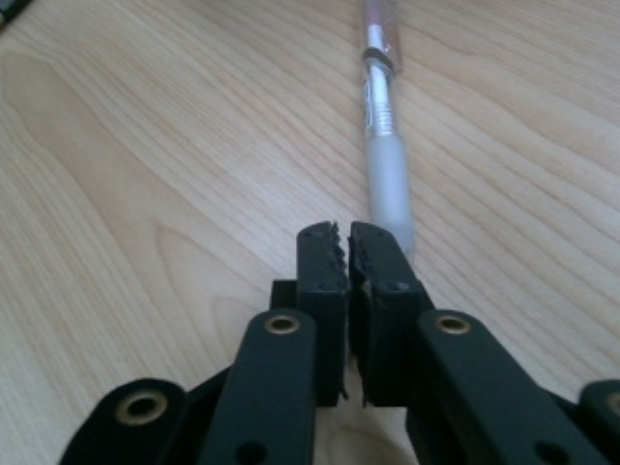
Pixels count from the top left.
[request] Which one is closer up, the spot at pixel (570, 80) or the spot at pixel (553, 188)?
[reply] spot at pixel (553, 188)
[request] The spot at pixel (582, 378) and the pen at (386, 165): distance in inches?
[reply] 2.9
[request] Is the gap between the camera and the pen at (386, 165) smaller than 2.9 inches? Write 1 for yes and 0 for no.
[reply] 0
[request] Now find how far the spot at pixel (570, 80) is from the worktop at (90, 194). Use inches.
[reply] 6.7
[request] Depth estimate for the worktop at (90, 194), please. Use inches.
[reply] 5.4
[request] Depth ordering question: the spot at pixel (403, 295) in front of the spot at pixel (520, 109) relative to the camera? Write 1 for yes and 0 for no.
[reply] 1
